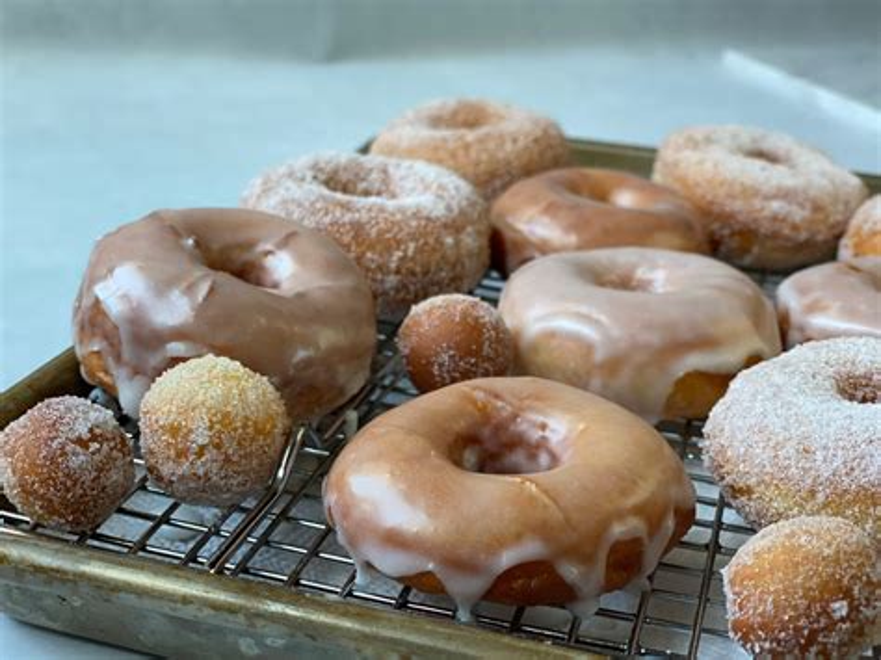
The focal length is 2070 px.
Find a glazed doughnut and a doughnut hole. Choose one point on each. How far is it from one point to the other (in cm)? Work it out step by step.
Glazed doughnut: pixel (510, 493), depth ≈ 48.4 cm
Doughnut hole: pixel (212, 432), depth ≈ 50.6 cm
Difference in the image plane ≈ 7.3 cm
Depth difference = 50.6 - 48.4 = 2.2 cm
Straight-line distance = sqrt(difference in the image plane^2 + depth difference^2) = sqrt(7.3^2 + 2.2^2) = 7.6 cm
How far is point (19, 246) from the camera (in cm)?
75.4
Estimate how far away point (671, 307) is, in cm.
58.8
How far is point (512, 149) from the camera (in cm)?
74.4
